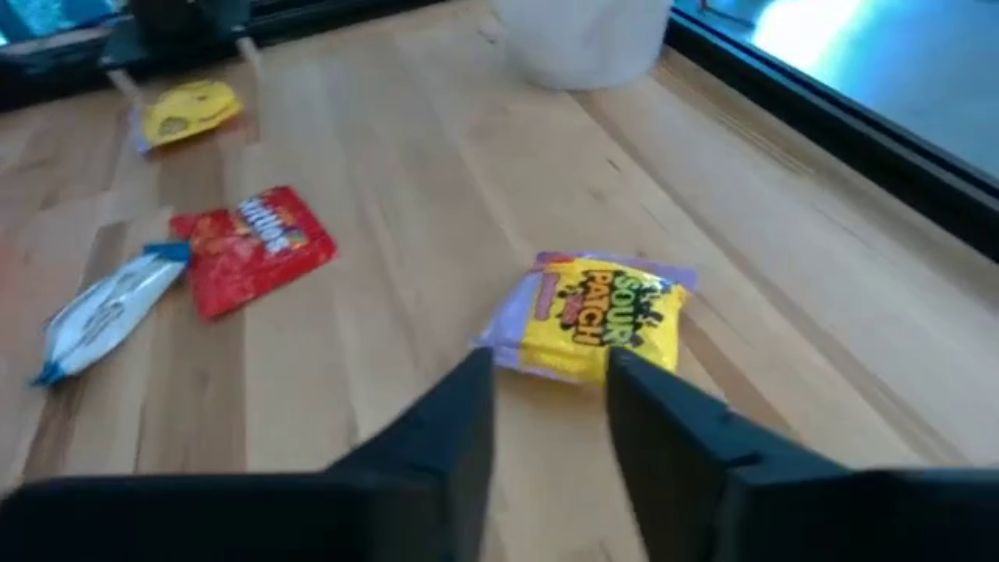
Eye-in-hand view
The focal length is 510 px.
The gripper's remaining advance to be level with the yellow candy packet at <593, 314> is 8.6 centimetres.
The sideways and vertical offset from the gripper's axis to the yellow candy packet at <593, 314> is 2.2 centimetres right and 2.6 centimetres down.
